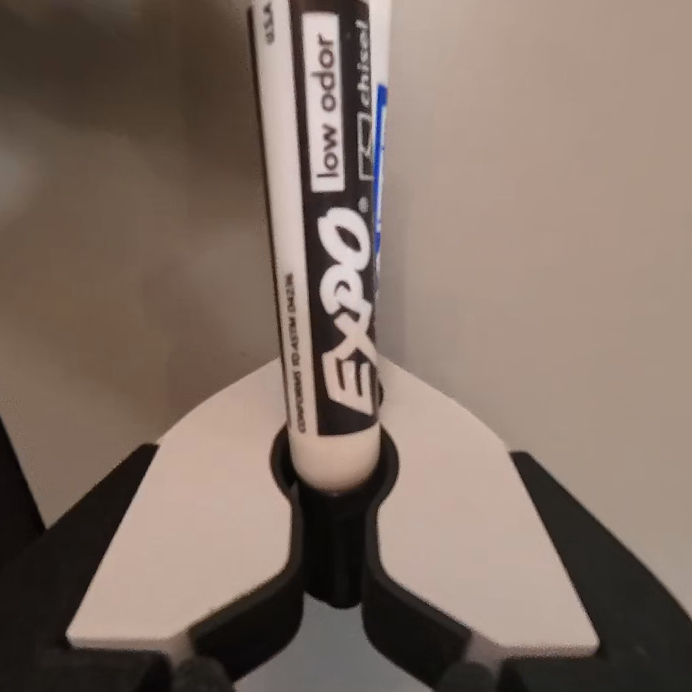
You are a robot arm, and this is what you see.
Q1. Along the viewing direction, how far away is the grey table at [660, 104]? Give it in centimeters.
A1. It's 15.4 cm away.

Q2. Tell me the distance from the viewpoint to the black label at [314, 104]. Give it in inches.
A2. Around 3.0 in.

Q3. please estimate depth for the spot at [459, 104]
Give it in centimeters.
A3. About 16.1 cm from the camera.

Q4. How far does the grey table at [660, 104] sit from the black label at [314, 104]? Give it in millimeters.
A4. roughly 125 mm

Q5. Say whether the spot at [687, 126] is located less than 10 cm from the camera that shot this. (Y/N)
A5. N

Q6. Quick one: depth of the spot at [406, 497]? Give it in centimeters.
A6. 8.4 cm, roughly.

